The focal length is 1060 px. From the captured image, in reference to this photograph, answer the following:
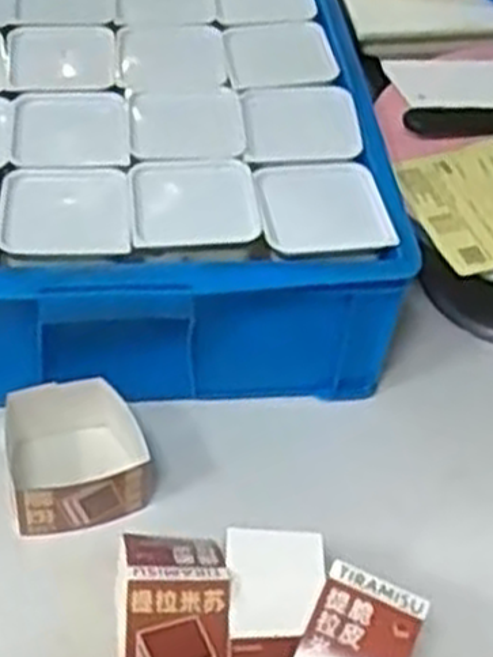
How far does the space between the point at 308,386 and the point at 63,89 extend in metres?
0.31

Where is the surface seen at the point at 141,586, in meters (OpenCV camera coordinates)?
(-0.061, 0.148, 0.622)

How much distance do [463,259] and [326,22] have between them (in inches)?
11.60

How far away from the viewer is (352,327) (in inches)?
30.02

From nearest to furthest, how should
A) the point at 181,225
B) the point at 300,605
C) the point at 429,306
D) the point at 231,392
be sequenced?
the point at 300,605, the point at 181,225, the point at 231,392, the point at 429,306

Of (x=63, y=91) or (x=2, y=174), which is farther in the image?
(x=63, y=91)

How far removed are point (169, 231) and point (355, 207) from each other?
13.7 cm

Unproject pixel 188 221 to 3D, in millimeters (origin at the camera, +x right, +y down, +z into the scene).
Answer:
(-41, -76, 738)

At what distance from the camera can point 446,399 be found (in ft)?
2.82

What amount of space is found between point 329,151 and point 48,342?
259 millimetres

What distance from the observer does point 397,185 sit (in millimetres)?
791

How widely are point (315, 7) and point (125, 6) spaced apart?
17.2 cm

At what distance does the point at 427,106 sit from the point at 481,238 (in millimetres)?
136

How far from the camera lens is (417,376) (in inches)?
34.32

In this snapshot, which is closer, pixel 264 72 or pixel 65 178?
pixel 65 178

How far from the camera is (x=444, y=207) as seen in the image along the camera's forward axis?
78.6 centimetres

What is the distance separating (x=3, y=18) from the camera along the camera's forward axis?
36.49 inches

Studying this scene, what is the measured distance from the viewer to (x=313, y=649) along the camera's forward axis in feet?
2.05

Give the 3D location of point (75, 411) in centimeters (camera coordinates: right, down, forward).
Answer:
(-12.8, 6.1, 79.1)

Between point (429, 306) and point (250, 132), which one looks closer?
point (250, 132)

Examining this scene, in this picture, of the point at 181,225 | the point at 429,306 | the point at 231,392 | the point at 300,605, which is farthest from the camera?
the point at 429,306

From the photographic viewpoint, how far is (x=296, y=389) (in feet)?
2.73

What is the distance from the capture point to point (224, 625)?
62.6cm
